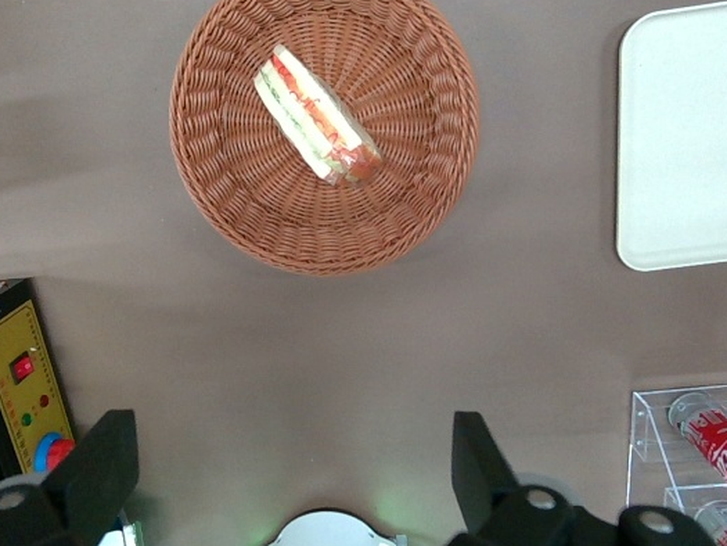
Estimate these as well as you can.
The sideways direction that takes the gripper toward the basket at pixel column 219, row 185 is left.
Measured along the camera's axes, the move that sends the sandwich at pixel column 315, row 115 to where the basket at pixel column 219, row 185 is comes to 10.2 centimeters to the left, 4.9 centimeters down and 9.2 centimeters forward.
